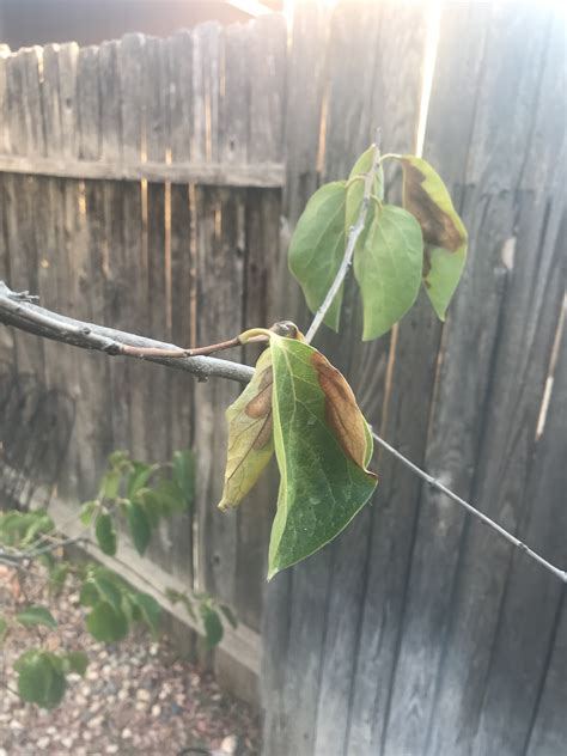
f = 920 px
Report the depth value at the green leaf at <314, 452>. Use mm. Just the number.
332
